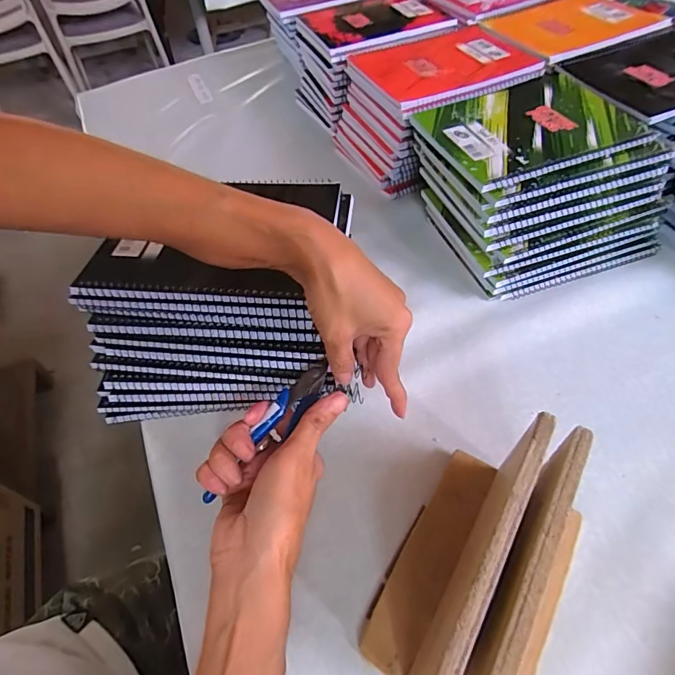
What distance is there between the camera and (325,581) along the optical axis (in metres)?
0.31

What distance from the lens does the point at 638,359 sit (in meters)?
0.41

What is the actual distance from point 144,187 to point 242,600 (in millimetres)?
233

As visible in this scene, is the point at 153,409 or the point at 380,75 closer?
the point at 153,409

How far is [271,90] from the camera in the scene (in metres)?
0.79

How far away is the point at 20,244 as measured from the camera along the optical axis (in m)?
1.81

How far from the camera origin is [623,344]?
1.371 feet

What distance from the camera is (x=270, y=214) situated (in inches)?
10.01

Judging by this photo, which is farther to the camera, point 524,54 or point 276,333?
point 524,54

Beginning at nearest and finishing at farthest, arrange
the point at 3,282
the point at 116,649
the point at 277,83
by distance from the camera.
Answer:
the point at 116,649 → the point at 277,83 → the point at 3,282

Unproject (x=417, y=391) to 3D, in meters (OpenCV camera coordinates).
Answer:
(0.073, 0.049, 0.397)

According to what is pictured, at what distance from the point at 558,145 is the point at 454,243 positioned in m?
0.13

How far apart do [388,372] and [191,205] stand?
0.17m

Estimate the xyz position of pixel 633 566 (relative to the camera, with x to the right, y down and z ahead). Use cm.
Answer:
(20.5, 15.9, 30.5)

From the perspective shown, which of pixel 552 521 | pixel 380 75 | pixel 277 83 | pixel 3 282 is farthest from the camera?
pixel 3 282

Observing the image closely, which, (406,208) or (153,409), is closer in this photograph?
(153,409)

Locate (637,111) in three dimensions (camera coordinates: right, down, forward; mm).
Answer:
(316, -238, 463)

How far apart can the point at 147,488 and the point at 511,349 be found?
1.19 m

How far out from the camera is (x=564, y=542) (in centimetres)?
31.0

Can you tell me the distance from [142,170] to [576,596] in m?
0.38

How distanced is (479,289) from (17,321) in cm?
180.6

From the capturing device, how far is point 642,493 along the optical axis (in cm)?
33.7

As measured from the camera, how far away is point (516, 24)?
631mm
